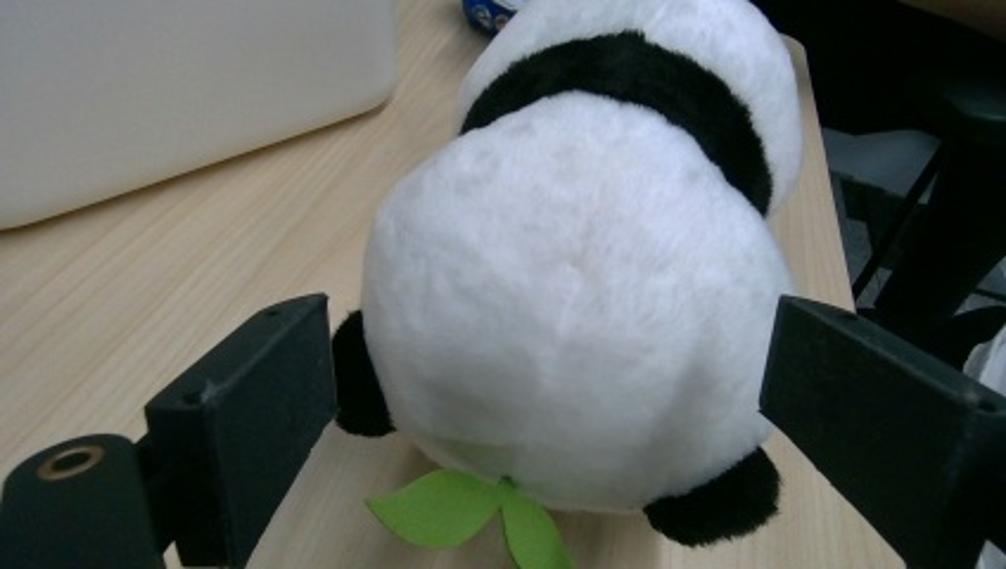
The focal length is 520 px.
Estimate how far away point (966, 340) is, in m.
0.355
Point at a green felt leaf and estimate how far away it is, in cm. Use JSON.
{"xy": [475, 518], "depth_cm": 13.5}
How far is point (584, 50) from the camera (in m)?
0.170
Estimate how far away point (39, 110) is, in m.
0.213
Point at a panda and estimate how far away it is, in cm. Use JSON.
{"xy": [570, 285], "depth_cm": 11.9}
